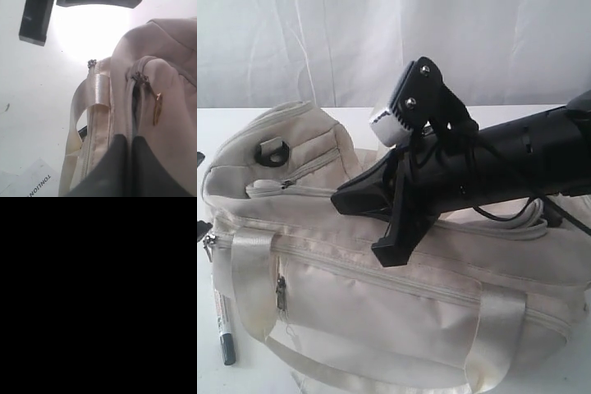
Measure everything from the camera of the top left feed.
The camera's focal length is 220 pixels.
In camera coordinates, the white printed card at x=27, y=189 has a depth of 29.2 cm.
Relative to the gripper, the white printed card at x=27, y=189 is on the left.
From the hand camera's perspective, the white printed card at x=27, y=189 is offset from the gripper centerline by 14.8 cm down.
